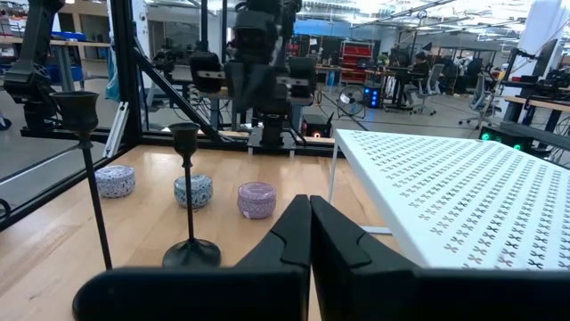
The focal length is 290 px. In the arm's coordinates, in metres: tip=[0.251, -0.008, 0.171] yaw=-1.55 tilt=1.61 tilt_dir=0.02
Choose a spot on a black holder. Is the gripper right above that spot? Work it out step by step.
Black holder: pixel (194, 252)
Spot straight below the gripper: below the image
Gap right in the image ~ -0.106 m
Gap up in the image ~ 0.193 m
Image right, in the arm's axes = (cos(yaw), sin(yaw)) = (cos(-1.55), sin(-1.55)) = (0.021, -1.000)
Image up, in the arm's axes = (-sin(yaw), cos(yaw)) = (1.000, 0.021)
Move = gap right * image right + gap up * image up = -0.106 * (0.021, -1.000) + 0.193 * (1.000, 0.021) = (0.191, 0.110) m
Target = tip + move = (0.251, -0.008) + (0.191, 0.110) = (0.442, 0.102) m
Length of the move = sqrt(0.191**2 + 0.110**2) = 0.220 m
Lined up (within 0.02 m)? 0.220 >= 0.02, so no
